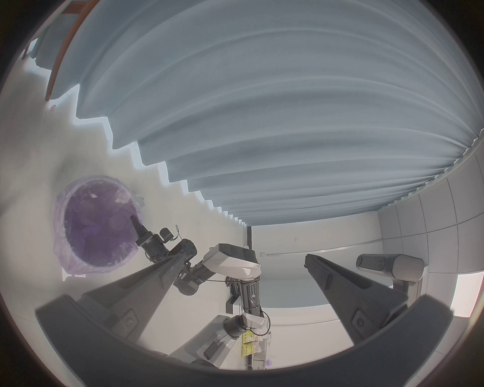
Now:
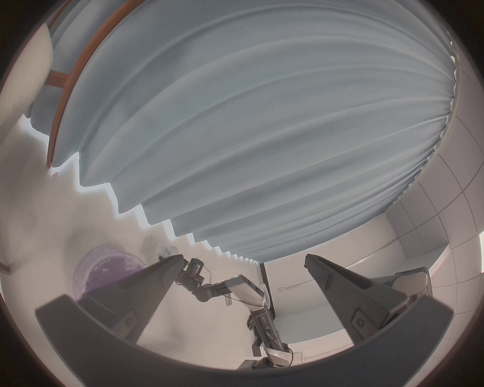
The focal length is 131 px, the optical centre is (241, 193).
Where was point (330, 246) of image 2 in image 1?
[318, 226]
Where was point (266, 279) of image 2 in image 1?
[250, 241]
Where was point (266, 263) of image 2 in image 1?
[254, 227]
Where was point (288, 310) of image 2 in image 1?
[266, 275]
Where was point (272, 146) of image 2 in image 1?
[289, 97]
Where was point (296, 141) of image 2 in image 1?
[316, 99]
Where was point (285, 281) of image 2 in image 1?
[268, 248]
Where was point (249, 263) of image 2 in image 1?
[237, 223]
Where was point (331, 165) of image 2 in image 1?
[344, 139]
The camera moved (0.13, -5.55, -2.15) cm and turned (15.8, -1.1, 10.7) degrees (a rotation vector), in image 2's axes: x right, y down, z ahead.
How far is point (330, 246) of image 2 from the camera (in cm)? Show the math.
Same point in image 1: (318, 226)
Lens distortion: too large to triangulate
Depth ≈ 199.6 cm
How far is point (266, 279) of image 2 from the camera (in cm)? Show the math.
Same point in image 1: (250, 241)
Lens distortion: too large to triangulate
Depth ≈ 216.4 cm
